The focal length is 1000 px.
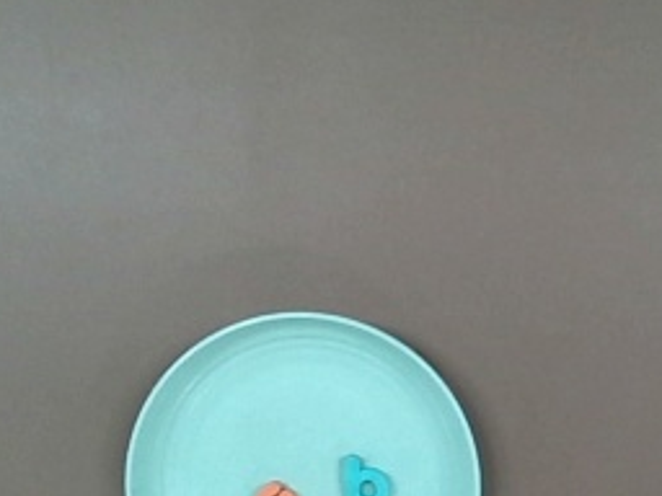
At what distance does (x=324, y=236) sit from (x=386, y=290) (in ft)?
0.153

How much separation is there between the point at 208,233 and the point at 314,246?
6.1 cm

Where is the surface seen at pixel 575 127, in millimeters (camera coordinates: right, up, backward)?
(137, 67, -562)

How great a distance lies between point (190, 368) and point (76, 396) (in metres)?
0.078

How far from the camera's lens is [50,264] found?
600mm

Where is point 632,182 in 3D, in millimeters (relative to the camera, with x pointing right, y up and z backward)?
(169, 37, -557)

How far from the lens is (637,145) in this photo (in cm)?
55.7

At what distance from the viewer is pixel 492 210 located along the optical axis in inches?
22.32

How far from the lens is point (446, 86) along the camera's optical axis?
0.572 metres

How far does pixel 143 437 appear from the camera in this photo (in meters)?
0.569

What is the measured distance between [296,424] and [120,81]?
21.8cm

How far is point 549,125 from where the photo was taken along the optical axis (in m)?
0.564

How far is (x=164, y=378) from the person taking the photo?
56.2 centimetres

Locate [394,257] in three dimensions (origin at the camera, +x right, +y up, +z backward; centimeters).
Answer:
(3.7, -0.6, -57.4)

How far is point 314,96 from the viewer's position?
0.582 m

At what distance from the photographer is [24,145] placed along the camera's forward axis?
0.603 m

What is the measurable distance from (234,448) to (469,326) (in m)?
0.153

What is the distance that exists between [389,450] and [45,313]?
21.4cm
